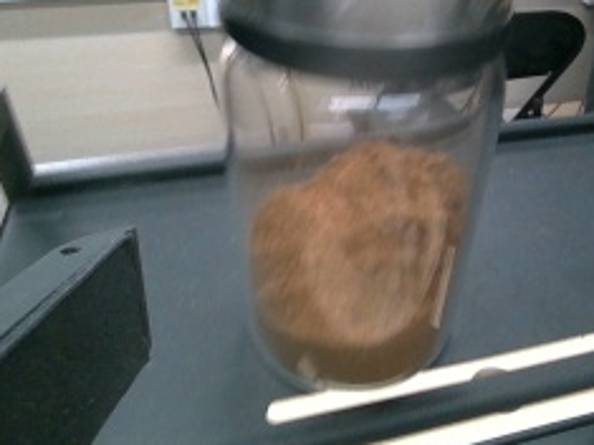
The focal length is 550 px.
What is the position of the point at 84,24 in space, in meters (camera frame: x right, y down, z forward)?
(-0.513, -0.484, 1.379)

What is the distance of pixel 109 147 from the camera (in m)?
1.55

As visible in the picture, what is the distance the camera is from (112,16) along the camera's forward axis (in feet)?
4.51

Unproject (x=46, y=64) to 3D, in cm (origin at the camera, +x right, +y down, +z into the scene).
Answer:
(-61.7, -39.3, 141.6)

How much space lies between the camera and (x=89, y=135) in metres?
1.53

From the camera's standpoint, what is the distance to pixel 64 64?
142.0 centimetres

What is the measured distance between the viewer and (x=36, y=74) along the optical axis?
1.43 m

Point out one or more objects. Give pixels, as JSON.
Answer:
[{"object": "jar", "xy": [360, 145]}]

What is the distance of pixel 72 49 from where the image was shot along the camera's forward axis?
1404 mm

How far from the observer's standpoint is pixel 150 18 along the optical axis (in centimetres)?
139.0

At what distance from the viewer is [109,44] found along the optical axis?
1.41 metres
